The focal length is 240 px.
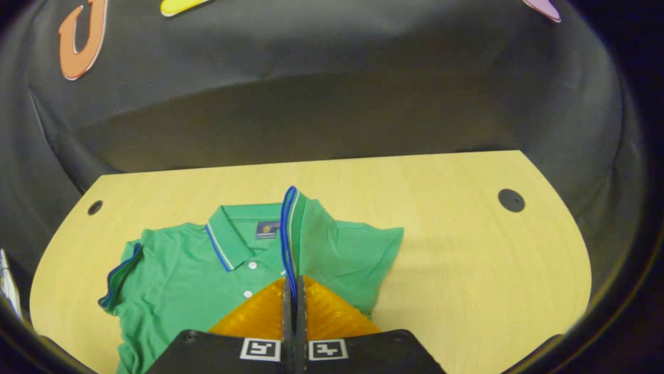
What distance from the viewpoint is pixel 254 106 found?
1.031ft

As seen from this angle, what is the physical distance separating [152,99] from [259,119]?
0.689 ft

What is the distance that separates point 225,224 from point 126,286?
20.2 cm

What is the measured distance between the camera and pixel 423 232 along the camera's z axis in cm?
28.5

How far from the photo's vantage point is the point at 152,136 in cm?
33.9

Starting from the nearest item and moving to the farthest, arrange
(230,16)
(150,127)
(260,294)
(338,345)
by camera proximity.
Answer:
(338,345) → (260,294) → (230,16) → (150,127)

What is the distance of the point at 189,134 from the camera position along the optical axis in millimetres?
346

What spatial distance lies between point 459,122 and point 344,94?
0.208m

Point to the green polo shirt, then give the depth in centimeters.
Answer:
[174, 277], 22.7 centimeters

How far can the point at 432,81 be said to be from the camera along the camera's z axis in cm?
27.9

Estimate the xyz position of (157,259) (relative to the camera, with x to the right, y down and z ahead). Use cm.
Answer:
(-24.5, 12.6, 24.3)

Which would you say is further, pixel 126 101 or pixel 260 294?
pixel 126 101

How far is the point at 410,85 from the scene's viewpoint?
11.36 inches

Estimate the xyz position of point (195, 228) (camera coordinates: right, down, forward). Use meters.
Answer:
(-0.205, 0.075, 0.299)

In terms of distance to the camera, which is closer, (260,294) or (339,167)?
(260,294)

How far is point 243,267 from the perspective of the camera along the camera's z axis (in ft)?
0.819

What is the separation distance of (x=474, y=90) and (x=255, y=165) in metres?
0.421

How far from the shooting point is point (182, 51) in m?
0.230
